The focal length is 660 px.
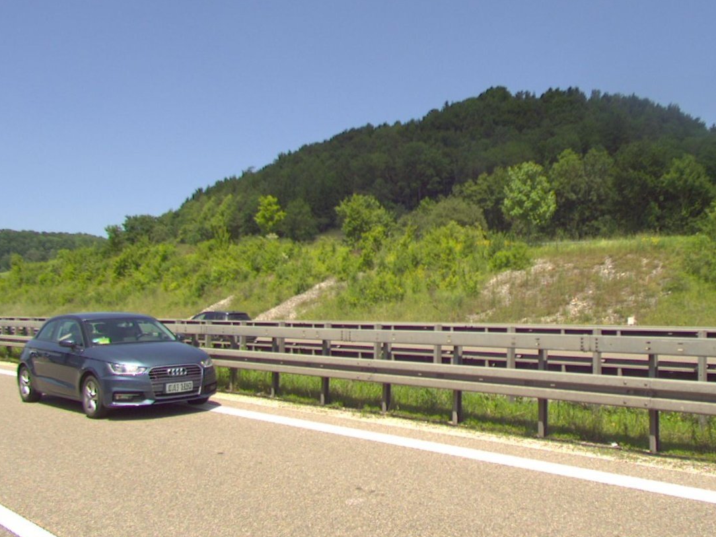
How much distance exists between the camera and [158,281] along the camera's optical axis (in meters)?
73.2

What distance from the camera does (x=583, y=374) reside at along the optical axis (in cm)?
836

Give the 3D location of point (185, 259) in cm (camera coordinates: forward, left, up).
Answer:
(7316, 1834, 82)

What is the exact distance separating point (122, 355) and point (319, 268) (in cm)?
4616

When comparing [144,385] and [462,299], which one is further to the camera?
[462,299]

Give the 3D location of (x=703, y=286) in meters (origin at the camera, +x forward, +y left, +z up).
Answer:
(29.60, -16.24, -0.83)

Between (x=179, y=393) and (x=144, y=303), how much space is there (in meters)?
60.8

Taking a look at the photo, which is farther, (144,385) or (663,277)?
(663,277)

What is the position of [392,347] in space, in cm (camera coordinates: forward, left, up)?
(1136, -61, -134)

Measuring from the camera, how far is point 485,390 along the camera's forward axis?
25.1 ft

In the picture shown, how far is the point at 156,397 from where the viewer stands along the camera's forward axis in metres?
9.55

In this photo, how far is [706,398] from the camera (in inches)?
233

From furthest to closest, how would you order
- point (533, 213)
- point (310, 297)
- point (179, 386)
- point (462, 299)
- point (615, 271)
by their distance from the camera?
point (310, 297)
point (533, 213)
point (462, 299)
point (615, 271)
point (179, 386)

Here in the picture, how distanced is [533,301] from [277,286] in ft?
84.4

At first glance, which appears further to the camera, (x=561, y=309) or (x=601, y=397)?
(x=561, y=309)

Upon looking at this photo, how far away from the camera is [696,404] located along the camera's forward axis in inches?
234

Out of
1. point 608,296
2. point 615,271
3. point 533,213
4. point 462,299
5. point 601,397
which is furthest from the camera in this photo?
point 533,213

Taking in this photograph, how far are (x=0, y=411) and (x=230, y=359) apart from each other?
345cm

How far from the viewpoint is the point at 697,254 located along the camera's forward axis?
34197mm

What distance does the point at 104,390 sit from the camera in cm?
924

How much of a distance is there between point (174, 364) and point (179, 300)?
2176 inches

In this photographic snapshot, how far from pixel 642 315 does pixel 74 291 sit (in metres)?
71.1

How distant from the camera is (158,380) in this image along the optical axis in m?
9.65
